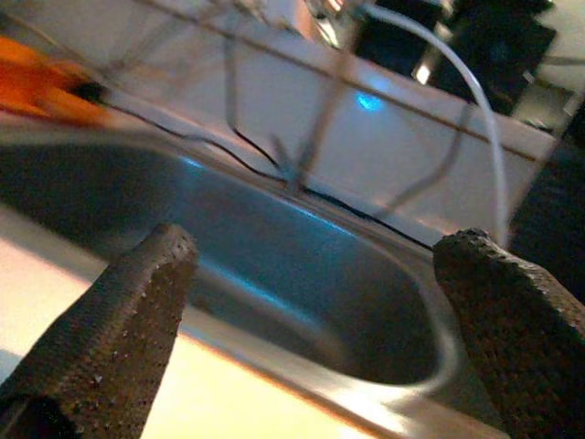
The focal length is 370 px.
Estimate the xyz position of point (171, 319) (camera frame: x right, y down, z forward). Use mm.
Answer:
(-27, 23, 81)

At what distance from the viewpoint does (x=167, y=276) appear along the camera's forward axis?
79 mm

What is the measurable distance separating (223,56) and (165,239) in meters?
0.611

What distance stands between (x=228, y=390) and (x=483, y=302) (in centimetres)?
13.0

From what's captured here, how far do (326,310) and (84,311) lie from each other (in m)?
0.523

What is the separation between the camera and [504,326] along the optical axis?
0.074 meters

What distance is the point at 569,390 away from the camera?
60 mm

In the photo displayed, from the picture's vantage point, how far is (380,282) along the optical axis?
20.17 inches

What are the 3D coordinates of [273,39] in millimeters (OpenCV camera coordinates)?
(-28, -278, 582)

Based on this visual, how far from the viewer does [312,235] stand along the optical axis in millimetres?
560

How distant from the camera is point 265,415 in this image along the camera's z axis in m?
0.165

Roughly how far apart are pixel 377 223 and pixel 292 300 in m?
0.192

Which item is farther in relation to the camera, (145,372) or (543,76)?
(543,76)

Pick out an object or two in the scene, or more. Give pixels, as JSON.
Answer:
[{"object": "white hose", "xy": [491, 123]}]

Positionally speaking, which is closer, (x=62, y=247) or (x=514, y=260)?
(x=514, y=260)

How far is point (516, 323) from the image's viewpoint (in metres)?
0.071

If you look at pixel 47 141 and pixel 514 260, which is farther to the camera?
pixel 47 141

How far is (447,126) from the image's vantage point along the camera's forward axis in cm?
56.6
